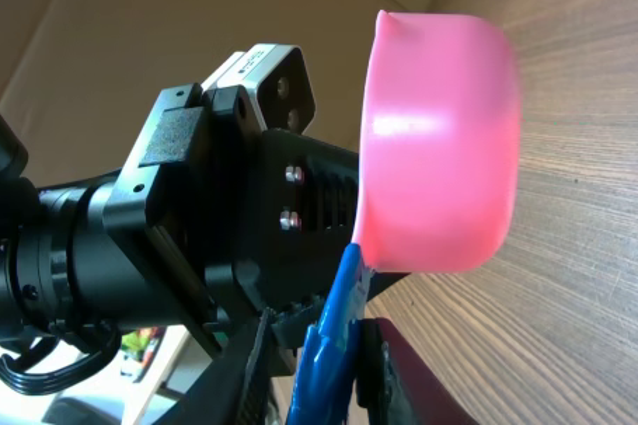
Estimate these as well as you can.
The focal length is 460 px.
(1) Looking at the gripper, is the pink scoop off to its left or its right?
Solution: right
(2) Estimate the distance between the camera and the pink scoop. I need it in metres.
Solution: 0.102
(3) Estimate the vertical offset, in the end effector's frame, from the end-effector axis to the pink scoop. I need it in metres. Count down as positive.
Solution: -0.040
